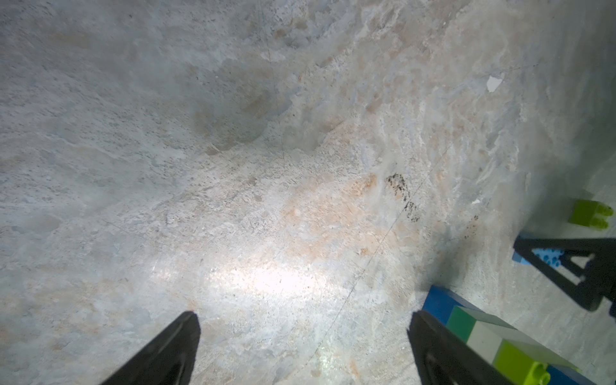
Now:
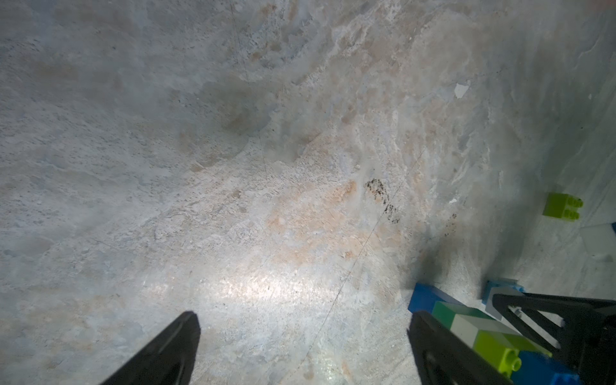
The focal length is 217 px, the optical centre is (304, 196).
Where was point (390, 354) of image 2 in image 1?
[400, 356]
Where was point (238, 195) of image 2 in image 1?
[253, 183]
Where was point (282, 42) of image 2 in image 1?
[308, 20]
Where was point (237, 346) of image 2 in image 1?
[245, 338]
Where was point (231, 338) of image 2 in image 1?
[239, 330]
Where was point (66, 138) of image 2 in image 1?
[78, 111]
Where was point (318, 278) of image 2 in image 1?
[331, 273]
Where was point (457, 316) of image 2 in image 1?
[478, 323]
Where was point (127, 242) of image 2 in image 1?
[138, 225]
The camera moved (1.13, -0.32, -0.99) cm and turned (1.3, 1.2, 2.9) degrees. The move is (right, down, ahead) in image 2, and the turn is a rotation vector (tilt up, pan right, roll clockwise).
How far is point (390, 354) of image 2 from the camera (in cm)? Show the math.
In image 1: (400, 356)
Lens distortion: small, but non-square pixels can throw off triangulation
Estimated depth ≈ 25.4 cm
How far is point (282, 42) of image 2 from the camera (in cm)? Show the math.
In image 1: (308, 20)
Lens distortion: small, but non-square pixels can throw off triangulation
Estimated depth ≈ 17.1 cm
